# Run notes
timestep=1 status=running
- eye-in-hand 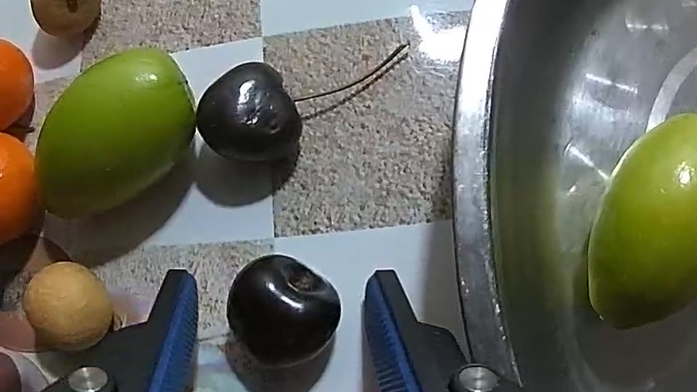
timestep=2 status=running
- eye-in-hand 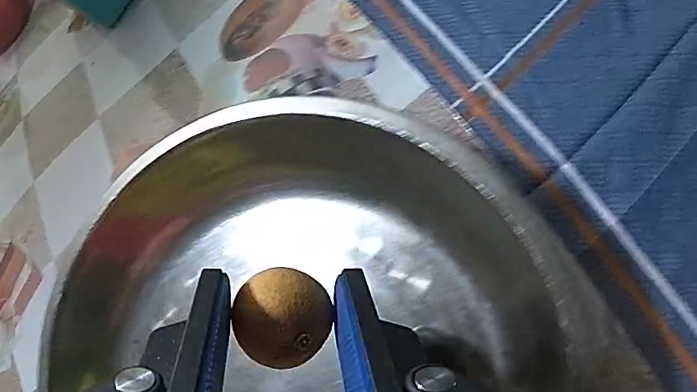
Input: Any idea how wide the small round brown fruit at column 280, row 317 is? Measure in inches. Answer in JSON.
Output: {"estimate_in": 1}
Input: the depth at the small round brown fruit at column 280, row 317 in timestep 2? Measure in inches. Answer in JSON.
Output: {"estimate_in": 5}
